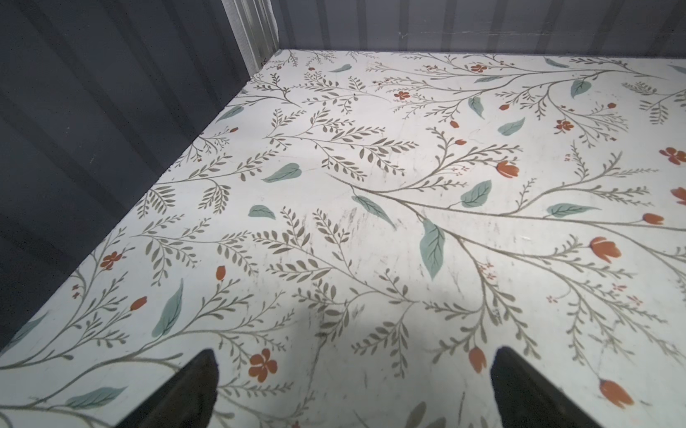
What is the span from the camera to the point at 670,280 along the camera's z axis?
0.14 metres

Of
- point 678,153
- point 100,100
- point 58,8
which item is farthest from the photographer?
point 100,100

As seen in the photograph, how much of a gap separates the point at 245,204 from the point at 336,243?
8.2 centimetres

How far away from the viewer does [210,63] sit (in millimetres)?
355

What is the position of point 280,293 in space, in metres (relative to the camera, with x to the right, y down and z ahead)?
(-0.037, 0.044, 0.169)

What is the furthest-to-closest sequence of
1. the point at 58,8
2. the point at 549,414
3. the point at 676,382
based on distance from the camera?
1. the point at 58,8
2. the point at 676,382
3. the point at 549,414

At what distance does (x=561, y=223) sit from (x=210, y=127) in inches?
12.18

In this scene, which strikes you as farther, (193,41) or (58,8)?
(193,41)

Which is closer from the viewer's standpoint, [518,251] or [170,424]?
[170,424]

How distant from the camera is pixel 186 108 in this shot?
333 millimetres

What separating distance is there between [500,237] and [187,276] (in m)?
0.20

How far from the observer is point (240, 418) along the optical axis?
0.14 m

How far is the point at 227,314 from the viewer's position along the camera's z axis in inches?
6.56

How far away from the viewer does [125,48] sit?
0.26 meters

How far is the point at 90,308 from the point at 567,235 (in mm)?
298

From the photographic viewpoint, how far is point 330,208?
0.20 metres

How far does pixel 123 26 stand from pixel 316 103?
183 mm

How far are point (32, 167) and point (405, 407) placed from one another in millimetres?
300

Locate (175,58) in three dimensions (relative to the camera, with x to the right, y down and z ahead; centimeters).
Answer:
(-18.4, -16.1, 31.0)

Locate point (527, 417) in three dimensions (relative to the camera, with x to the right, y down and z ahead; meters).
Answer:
(0.052, 0.053, 0.077)

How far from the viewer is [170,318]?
0.558ft

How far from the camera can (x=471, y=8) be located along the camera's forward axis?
0.32 metres

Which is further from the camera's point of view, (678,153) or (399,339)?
(678,153)
